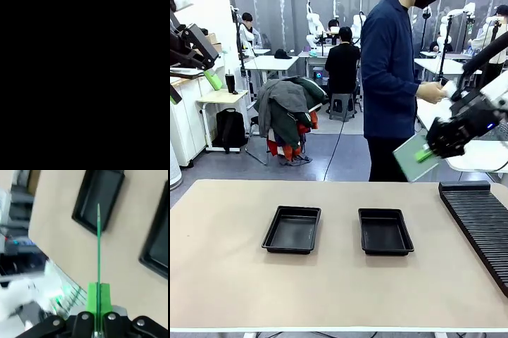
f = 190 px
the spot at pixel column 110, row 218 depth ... 502mm.
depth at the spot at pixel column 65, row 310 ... 893mm.
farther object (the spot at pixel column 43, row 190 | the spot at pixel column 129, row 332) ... The spot at pixel column 43, row 190.
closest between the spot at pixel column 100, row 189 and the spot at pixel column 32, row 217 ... The spot at pixel column 100, row 189.
